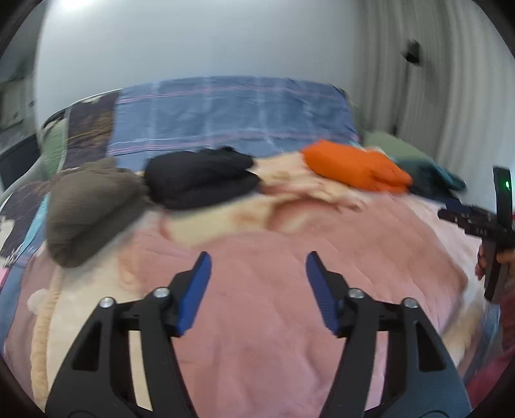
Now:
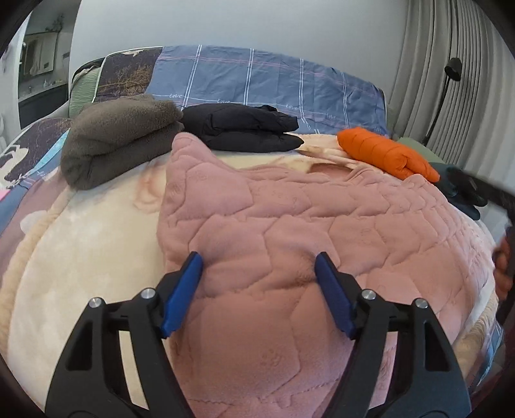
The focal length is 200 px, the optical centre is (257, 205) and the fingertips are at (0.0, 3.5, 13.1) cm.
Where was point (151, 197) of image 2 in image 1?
[131, 276]
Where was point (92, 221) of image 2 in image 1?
[89, 302]
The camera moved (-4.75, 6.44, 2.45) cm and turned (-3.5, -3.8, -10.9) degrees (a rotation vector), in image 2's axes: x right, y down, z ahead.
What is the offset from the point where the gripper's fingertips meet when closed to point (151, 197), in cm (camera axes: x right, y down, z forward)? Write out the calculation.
In image 1: (131, 276)
Lens distortion: too large to triangulate
Depth by eye: about 23.4 cm
Right of the camera: about -13.9 cm
Down from the camera: about -1.0 cm
From the fingertips = (right, down, depth) - fingertips = (-13.9, -1.0, 23.4) - (0.0, 3.5, 13.1) = (-13.9, -4.5, 10.3) cm
Would the fingertips close on that exact spot? no
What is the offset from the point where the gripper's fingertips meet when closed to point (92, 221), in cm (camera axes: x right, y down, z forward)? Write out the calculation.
In image 1: (89, 302)
Lens distortion: too large to triangulate
Depth by eye: about 18.9 cm
Right of the camera: about -21.2 cm
Down from the camera: about 2.0 cm
From the fingertips = (right, down, depth) - fingertips = (-21.2, 2.0, 18.9) - (0.0, 3.5, 13.1) = (-21.2, -1.5, 5.8) cm
Would the fingertips close on that exact spot? no
